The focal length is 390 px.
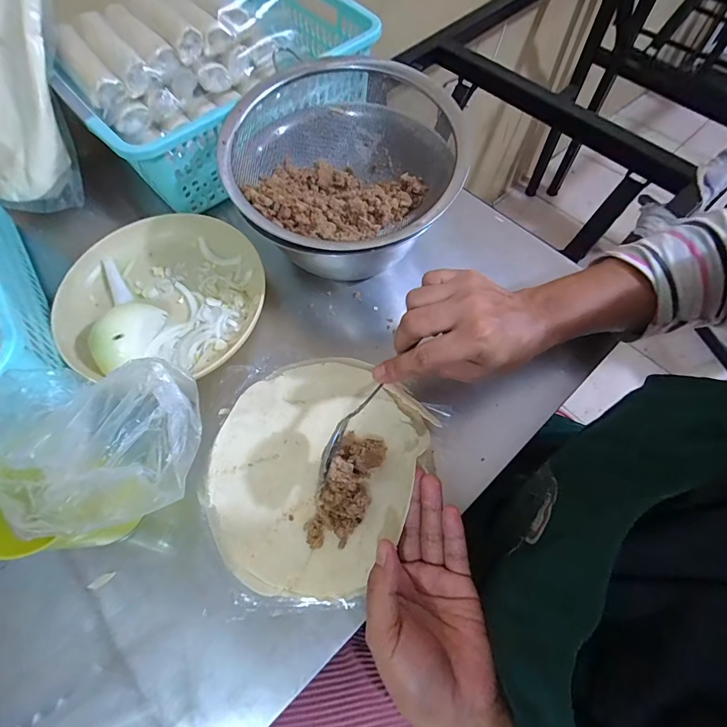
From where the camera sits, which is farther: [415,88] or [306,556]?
[415,88]

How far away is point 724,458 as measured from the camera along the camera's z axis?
7.10 inches

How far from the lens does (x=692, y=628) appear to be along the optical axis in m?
0.163

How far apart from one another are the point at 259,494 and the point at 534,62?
1.248 m

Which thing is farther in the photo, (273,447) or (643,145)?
(643,145)

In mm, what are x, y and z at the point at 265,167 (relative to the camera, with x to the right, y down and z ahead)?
(-91, -182, 365)

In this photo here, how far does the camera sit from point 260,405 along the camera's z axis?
336mm

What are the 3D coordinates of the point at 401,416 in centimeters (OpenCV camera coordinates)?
(3.2, 4.4, 32.1)

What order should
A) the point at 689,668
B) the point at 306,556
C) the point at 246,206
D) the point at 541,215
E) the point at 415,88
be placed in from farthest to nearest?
the point at 541,215, the point at 415,88, the point at 246,206, the point at 306,556, the point at 689,668

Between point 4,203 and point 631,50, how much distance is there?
1.295 metres

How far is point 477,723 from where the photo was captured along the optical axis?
21.1 centimetres

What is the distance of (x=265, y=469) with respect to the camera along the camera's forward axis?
0.313m

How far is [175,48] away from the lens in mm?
400

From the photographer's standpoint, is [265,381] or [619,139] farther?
[619,139]

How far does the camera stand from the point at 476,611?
0.248 meters

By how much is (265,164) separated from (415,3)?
95.6 centimetres

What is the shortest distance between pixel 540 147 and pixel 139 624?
1.406 m

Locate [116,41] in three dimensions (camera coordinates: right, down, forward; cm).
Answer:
(-25.0, -32.7, 39.7)

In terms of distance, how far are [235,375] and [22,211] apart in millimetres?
311

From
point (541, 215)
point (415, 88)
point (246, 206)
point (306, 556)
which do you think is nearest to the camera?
point (306, 556)

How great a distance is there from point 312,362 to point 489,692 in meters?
0.255

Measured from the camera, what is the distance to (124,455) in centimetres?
20.9

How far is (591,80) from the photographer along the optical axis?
1.044m
